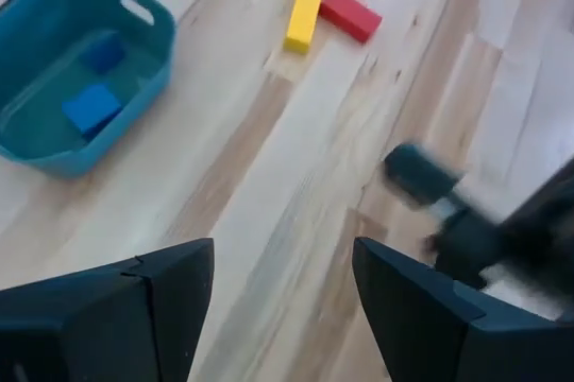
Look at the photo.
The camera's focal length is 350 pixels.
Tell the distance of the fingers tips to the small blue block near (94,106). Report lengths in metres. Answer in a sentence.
Distance from the claw tips to the small blue block near (94,106) is estimated at 0.220 metres.

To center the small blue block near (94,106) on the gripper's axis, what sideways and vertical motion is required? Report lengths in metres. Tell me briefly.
The gripper should go 0.132 metres left and 0.029 metres up.

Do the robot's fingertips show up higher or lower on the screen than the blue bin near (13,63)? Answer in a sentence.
In the image, the robot's fingertips appear lower than the blue bin near (13,63).

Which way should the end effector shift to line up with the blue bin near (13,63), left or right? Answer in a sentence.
The side of the gripper that the blue bin near (13,63) is on is the left.

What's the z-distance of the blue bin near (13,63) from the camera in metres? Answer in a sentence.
The blue bin near (13,63) lies at roughly 0.260 metres from the camera.

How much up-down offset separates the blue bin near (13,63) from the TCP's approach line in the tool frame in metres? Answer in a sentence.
Measured in the wrist cam image, the blue bin near (13,63)'s vertical distance from the end effector's aim line is 0.061 metres up.

